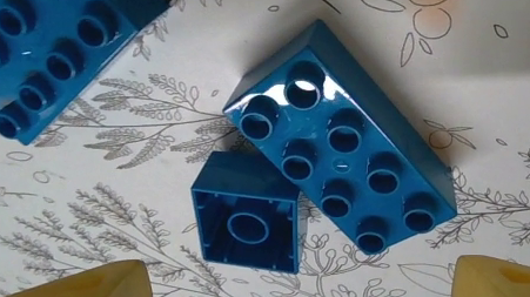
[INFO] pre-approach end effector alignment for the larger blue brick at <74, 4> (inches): 2.2 left, 1.8 up
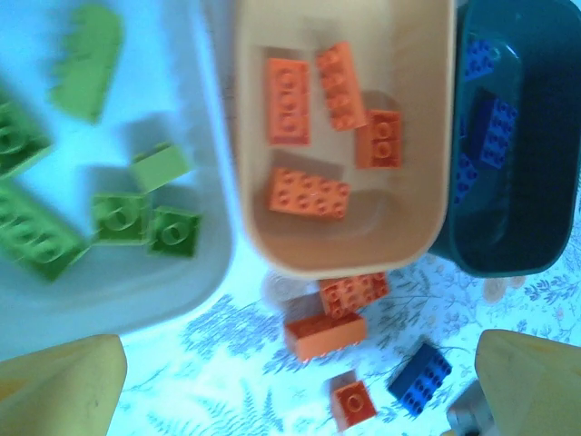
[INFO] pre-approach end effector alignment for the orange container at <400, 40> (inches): 3.5 right, 3.1 up
